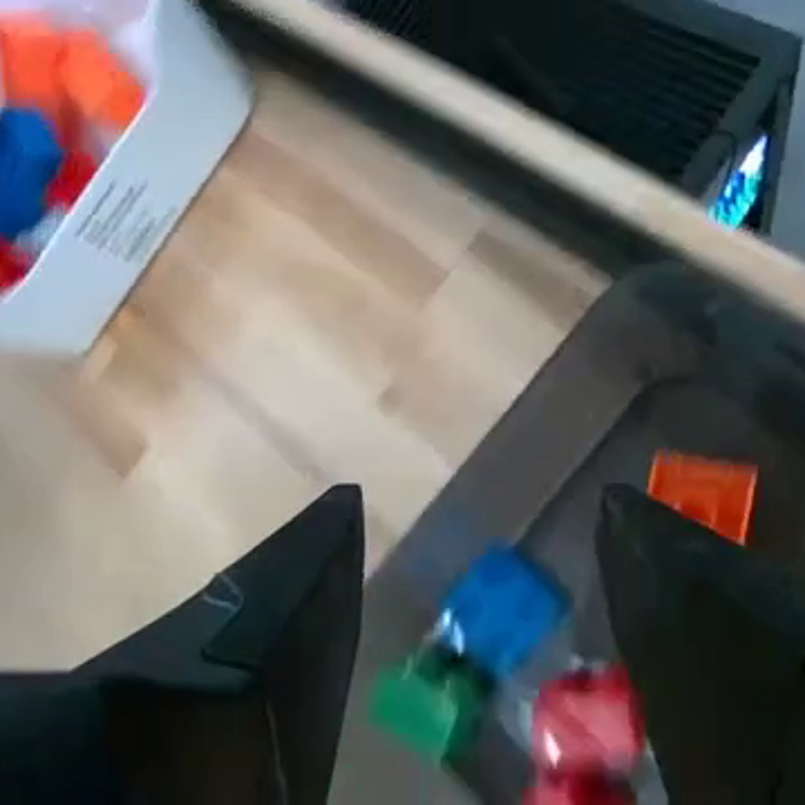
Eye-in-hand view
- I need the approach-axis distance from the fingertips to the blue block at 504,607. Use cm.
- about 11.4 centimeters
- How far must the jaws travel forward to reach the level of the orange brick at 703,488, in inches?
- about 4.4 inches
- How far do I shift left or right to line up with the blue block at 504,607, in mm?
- right 15 millimeters
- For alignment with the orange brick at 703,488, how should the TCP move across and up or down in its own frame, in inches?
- right 3.0 inches / down 2.1 inches
